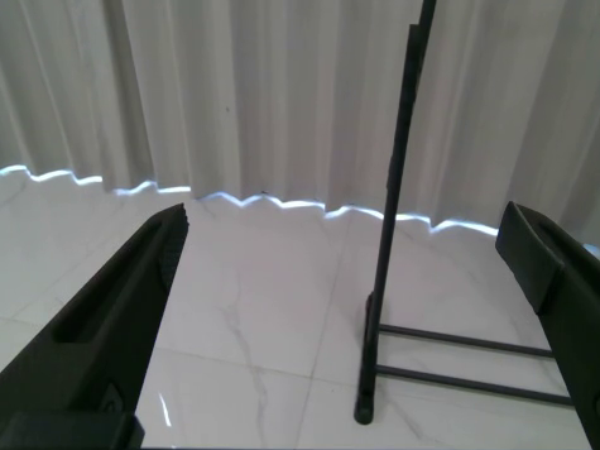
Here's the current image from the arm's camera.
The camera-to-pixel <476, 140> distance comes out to 131 cm.
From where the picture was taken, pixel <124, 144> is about 151 cm away.
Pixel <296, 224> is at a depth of 145 cm.
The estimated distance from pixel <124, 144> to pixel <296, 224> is 69 cm.
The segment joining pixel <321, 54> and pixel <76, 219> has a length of 98 cm.
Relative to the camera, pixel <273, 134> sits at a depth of 146 cm.
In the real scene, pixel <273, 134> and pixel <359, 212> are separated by 42 cm, point to point.
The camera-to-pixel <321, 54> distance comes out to 128 cm.
